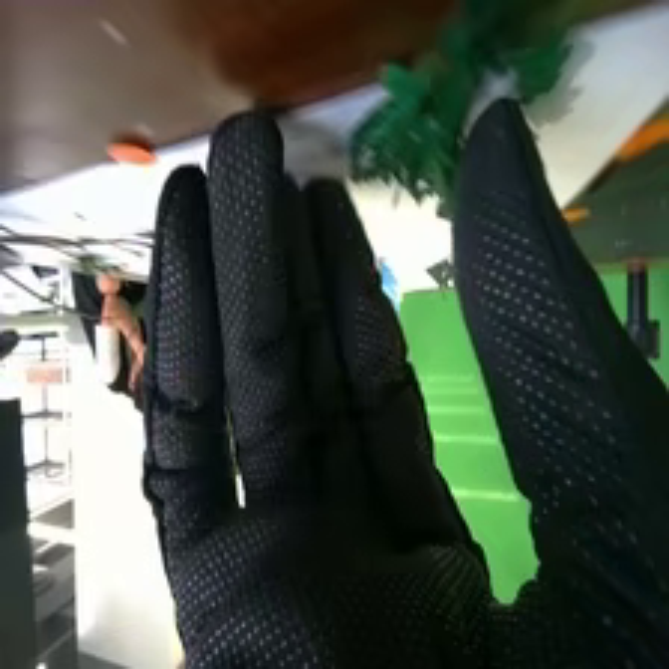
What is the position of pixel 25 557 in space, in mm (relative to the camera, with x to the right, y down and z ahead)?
(-666, 270, 714)

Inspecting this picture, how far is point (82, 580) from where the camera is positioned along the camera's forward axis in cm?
311.0

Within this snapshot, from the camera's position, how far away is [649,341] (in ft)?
1.49

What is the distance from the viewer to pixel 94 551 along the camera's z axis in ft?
10.13

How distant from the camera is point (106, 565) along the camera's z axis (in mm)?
3068

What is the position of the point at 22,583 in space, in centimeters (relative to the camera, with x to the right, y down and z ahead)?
(-65.8, 29.6, 70.0)

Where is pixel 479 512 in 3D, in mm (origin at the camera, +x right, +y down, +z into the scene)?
(548, 393, 1301)

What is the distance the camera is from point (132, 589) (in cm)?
302.6

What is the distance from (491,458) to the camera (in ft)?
4.22

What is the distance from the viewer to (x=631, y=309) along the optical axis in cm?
46.4

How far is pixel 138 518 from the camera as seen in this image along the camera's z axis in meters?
3.02

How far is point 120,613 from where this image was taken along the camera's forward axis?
119.87 inches
